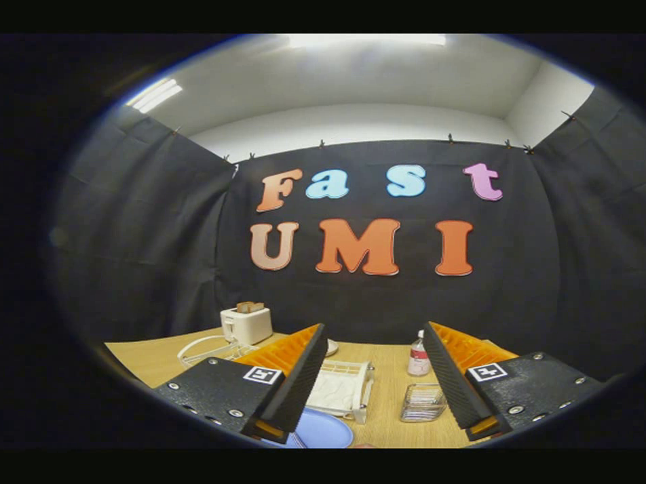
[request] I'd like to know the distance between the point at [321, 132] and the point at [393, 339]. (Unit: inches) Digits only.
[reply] 64.8
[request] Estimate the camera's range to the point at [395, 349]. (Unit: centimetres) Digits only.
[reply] 72.5
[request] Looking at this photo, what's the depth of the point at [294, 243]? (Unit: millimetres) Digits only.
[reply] 1023
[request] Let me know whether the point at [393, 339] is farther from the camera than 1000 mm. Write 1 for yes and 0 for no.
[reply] 0
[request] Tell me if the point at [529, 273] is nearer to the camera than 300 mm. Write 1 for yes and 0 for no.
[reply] 0
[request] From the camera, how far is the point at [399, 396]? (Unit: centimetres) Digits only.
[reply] 38.9
